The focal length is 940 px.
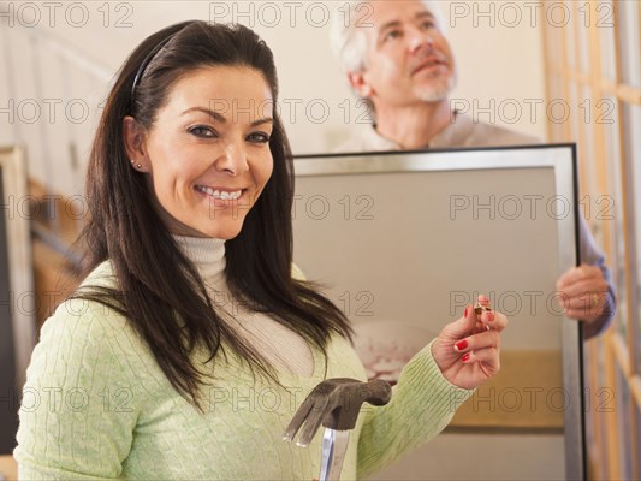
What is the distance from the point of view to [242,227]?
5.14 ft

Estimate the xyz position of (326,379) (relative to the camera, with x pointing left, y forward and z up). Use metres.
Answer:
(-0.01, 1.41, -0.21)

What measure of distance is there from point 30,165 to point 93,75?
398 millimetres

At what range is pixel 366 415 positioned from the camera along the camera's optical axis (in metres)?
1.55

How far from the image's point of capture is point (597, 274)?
2107mm

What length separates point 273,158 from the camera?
1.57 meters

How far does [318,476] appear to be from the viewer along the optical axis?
1397mm

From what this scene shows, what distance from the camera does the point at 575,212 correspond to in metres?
2.08

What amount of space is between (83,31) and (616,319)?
5.92 feet

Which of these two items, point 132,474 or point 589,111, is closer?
point 132,474

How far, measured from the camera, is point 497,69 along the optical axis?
2645 millimetres

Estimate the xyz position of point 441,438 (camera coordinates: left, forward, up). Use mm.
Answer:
(-283, 2184, -460)

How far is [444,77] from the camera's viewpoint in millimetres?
2361

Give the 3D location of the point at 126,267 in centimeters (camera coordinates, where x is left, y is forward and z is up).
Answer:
(27, 133, -4)

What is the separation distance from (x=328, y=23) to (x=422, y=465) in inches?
50.2

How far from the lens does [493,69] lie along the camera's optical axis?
104 inches

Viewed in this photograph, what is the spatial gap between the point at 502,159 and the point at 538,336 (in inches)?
16.1

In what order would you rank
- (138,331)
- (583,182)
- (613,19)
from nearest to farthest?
1. (138,331)
2. (613,19)
3. (583,182)

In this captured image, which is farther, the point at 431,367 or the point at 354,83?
the point at 354,83

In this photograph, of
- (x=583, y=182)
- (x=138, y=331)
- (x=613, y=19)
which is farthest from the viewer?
(x=583, y=182)

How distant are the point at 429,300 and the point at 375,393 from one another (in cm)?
90

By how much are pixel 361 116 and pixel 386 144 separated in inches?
7.1
